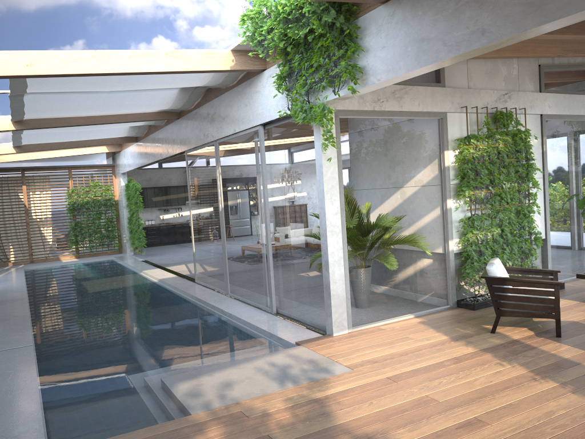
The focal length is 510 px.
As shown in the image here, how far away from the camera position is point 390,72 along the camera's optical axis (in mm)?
4684

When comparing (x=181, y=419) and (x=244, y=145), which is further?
(x=244, y=145)

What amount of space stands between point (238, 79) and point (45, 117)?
4037 millimetres

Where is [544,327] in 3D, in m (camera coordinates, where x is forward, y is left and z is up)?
(5.74, -2.86, -1.23)

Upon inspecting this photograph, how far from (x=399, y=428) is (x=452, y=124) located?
4.52m

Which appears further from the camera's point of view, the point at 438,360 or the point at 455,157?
the point at 455,157

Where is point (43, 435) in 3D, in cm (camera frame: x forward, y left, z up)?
(389, 192, -166)

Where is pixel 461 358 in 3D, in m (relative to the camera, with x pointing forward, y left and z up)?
(4.93, -1.65, -1.35)

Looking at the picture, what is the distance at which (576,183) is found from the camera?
825cm

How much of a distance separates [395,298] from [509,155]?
2728 millimetres

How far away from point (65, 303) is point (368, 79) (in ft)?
24.3

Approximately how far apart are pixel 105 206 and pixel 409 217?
13444 millimetres

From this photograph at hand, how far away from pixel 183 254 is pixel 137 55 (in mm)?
10559

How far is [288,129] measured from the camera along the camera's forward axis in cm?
668

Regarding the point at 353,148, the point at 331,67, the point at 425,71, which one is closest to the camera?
the point at 425,71

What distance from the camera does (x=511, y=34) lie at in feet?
11.6

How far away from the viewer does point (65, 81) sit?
21.6ft

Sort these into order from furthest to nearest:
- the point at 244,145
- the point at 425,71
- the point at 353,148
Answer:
the point at 244,145
the point at 353,148
the point at 425,71

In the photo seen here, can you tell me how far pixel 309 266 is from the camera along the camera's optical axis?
650 cm

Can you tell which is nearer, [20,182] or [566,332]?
[566,332]

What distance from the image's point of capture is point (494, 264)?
18.8 feet

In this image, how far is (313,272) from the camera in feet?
21.1

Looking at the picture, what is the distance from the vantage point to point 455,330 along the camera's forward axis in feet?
19.3
